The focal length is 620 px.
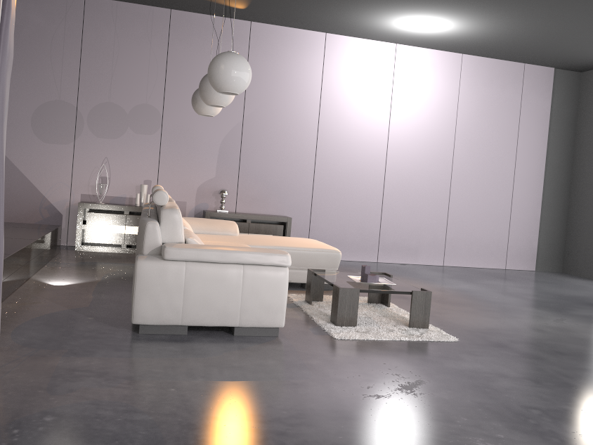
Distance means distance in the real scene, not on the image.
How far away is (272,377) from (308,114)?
5.52 m

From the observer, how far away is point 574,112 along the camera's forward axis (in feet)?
29.9

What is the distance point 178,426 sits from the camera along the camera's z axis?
2.43 meters

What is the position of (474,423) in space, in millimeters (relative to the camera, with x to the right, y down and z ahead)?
(770, 868, 2688)

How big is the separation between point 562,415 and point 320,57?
6173 mm

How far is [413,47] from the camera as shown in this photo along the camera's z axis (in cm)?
843

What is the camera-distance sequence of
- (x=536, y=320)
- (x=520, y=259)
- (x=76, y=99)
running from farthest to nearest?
(x=520, y=259), (x=76, y=99), (x=536, y=320)

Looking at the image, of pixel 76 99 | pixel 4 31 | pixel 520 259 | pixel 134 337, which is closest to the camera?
pixel 4 31

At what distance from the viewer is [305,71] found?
26.6ft

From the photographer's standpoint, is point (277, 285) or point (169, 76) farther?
point (169, 76)

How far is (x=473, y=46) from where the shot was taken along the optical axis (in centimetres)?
811

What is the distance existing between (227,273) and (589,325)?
10.6ft

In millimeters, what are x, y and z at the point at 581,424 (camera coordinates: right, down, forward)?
(1280, 906, 2777)

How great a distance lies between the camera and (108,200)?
7691 mm

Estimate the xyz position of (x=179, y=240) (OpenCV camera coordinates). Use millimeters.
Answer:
(-744, 116, 4000)

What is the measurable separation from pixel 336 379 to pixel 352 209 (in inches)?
211

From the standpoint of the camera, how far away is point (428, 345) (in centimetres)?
403

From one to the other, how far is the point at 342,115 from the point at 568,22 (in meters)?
2.95

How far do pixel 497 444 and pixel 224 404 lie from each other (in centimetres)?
113

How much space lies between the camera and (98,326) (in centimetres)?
386

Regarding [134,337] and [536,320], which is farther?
[536,320]

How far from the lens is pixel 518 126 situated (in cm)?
888

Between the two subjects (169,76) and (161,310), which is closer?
(161,310)
